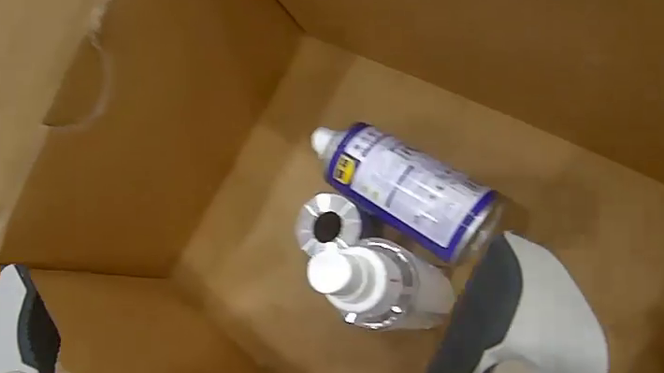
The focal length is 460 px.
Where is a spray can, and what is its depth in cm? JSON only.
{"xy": [428, 200], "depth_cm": 23.7}
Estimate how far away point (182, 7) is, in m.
0.258
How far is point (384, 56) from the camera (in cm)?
28.6
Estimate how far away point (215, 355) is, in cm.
29.9
